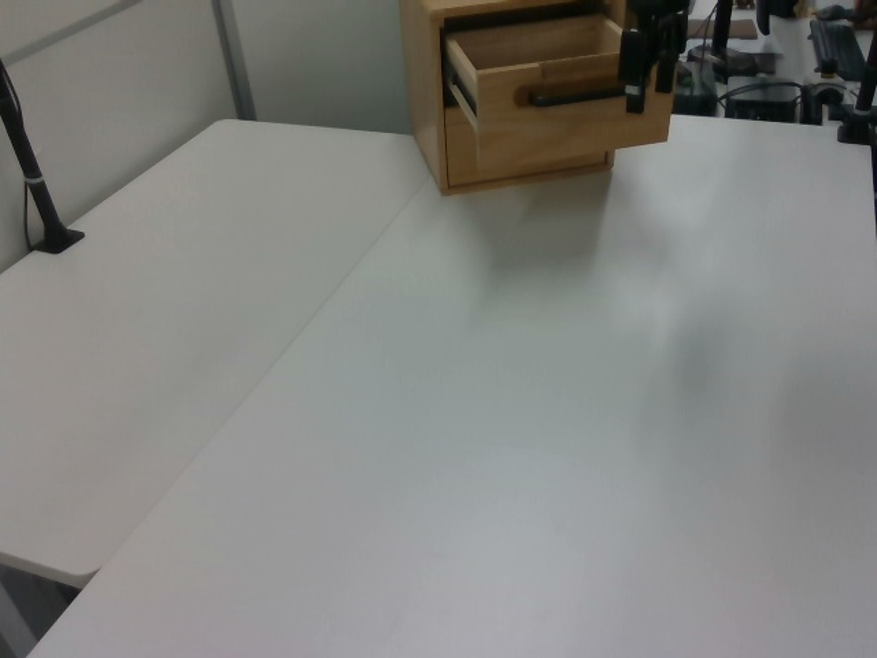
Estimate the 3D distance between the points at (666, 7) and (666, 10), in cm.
0.3
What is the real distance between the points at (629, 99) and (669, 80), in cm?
9.5
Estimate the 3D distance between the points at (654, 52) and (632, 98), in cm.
5.8
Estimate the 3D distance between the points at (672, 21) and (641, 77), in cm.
8.9
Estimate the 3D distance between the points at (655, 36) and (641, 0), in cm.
4.6
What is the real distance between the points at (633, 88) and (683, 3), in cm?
10.9
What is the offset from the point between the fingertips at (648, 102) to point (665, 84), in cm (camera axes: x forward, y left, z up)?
1.8, -2.6, 2.8
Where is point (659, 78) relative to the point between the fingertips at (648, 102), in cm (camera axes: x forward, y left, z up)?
1.9, -1.9, 3.6
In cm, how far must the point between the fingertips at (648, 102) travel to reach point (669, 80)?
4.6
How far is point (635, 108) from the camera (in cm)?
104.2
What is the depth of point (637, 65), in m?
0.994
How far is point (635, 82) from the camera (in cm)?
100.6
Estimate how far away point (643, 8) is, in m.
0.991
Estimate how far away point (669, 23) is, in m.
1.033
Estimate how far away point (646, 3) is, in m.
0.986
